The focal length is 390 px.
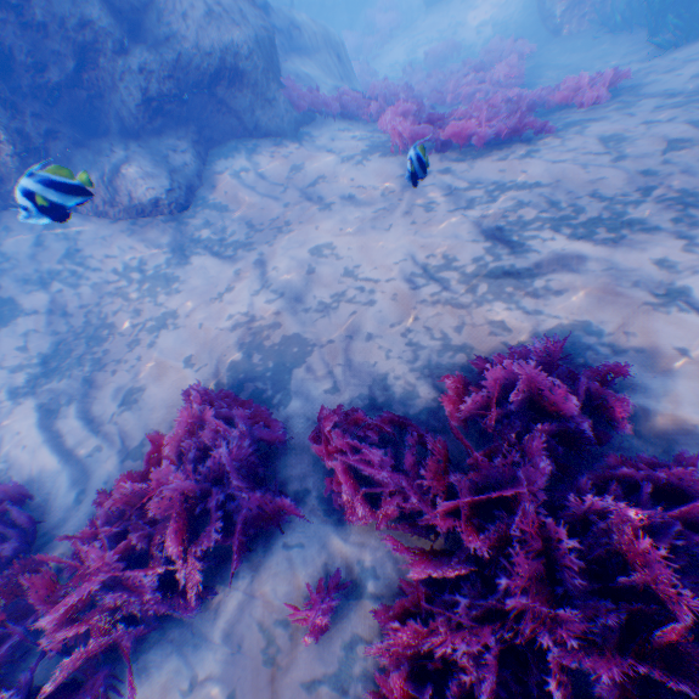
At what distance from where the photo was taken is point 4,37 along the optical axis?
6.15 metres

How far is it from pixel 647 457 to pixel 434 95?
11.2 metres

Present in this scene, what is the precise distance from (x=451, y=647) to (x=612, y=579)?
1.02 metres

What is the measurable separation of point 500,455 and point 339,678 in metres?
1.80

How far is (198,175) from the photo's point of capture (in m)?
7.99

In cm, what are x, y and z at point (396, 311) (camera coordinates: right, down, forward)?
(55, -42, 446)

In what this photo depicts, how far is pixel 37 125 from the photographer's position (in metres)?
6.71

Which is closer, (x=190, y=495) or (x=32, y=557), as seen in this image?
(x=190, y=495)

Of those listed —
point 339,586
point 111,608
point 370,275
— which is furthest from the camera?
point 370,275

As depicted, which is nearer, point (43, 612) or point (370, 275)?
point (43, 612)

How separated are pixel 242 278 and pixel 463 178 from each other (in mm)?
3668

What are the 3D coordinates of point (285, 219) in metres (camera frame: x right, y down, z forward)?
(-1.08, -2.18, 6.66)

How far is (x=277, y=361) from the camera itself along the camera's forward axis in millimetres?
4518

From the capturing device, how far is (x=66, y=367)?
18.7ft

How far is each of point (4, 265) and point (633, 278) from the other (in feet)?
30.6

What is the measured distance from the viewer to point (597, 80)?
7934 mm

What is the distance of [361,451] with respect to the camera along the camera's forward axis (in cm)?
324

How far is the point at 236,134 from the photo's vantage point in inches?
338

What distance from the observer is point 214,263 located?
6413 mm

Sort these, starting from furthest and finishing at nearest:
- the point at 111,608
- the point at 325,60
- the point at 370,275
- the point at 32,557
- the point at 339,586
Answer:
the point at 325,60, the point at 370,275, the point at 32,557, the point at 111,608, the point at 339,586

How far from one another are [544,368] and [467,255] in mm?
2100

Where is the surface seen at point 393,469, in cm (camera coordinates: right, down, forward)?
(35, 95, 302)

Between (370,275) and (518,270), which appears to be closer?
(518,270)
